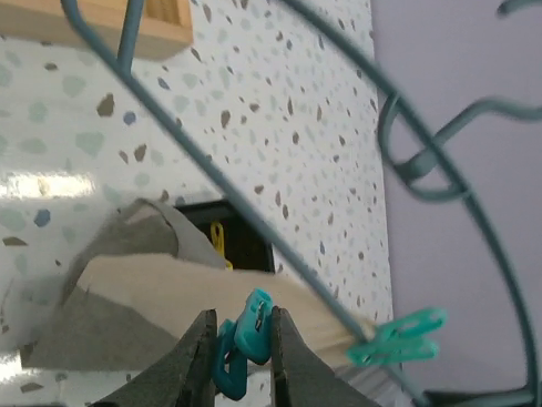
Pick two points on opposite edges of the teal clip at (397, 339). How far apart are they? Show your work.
Real size ≈ 2.1 cm
Edges: (395, 320), (400, 362)
Size in pixels = sqrt((400 - 395)^2 + (362 - 320)^2) = 42 px
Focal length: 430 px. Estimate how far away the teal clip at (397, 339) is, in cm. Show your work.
Depth = focal length * real size / size in pixels = 430 * 2.1 / 42 = 21.5 cm
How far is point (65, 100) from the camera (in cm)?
37.8
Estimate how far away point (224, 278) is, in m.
0.267
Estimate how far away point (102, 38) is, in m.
0.373
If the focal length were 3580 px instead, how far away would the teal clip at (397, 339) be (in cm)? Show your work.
Depth = focal length * real size / size in pixels = 3580 * 2.1 / 42 = 179.0 cm
